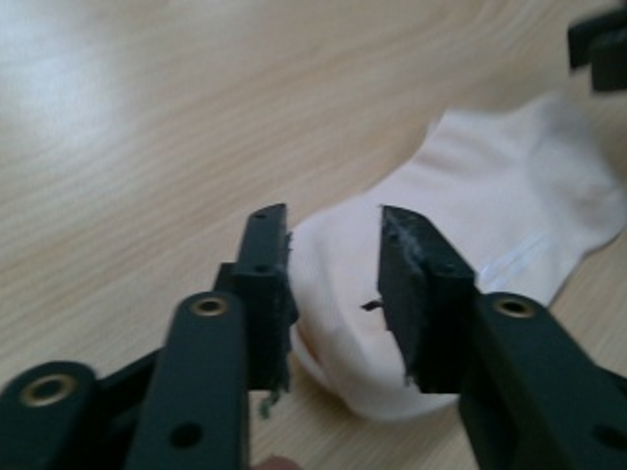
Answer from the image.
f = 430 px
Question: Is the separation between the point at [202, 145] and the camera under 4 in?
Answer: no

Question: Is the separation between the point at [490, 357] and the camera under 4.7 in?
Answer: yes

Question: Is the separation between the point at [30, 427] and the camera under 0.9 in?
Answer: no

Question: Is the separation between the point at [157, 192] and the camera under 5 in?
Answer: no

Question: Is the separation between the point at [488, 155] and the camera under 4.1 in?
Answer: no

